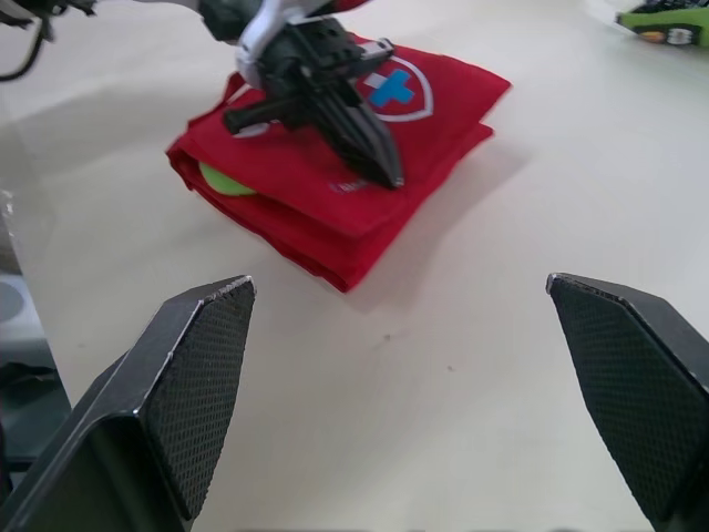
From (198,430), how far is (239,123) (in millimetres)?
227

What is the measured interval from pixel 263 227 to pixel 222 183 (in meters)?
0.04

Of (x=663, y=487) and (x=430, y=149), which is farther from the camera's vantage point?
(x=430, y=149)

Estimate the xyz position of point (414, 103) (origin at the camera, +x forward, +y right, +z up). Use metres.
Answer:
(0.298, 0.041, 0.114)

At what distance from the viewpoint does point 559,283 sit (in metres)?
0.10

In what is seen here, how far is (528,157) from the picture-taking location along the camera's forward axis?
0.33 meters

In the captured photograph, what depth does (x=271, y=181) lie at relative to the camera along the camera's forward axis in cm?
26.9

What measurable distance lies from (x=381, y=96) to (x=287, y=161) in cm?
8.3

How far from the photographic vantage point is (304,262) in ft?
0.89

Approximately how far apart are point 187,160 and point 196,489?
0.889ft

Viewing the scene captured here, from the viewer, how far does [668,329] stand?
67 mm

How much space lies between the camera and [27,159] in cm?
32.9

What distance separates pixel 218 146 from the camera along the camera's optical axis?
285 millimetres

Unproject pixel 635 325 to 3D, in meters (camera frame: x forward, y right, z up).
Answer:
(0.070, 0.046, -0.010)

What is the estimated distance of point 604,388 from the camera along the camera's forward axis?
0.08 meters

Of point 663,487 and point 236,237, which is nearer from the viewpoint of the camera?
point 663,487

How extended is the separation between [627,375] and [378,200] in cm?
20.4

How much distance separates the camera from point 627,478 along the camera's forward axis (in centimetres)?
7.3

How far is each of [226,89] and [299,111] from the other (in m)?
0.09

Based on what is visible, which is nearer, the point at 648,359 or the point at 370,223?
the point at 648,359

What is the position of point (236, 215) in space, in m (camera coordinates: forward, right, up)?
(0.290, -0.080, 0.035)
